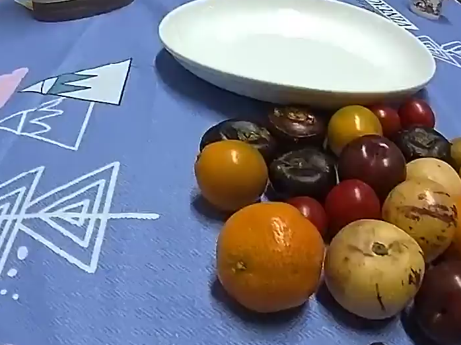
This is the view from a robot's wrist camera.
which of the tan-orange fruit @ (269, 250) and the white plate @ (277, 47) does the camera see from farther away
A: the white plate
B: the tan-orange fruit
A: the white plate

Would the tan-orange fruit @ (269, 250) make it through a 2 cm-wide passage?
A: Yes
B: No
B: No

